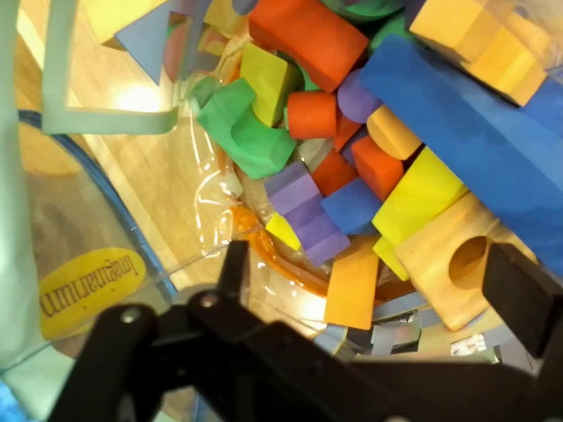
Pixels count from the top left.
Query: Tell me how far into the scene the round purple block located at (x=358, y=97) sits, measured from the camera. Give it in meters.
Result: 0.291m.
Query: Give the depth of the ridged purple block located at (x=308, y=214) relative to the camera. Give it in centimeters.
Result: 34.8cm.
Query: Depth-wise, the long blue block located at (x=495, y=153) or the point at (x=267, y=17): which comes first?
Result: The long blue block located at (x=495, y=153).
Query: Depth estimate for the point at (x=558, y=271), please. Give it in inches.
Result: 9.3in.
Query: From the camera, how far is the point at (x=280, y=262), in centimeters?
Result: 40.9cm.
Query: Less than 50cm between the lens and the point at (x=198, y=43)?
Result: Yes.
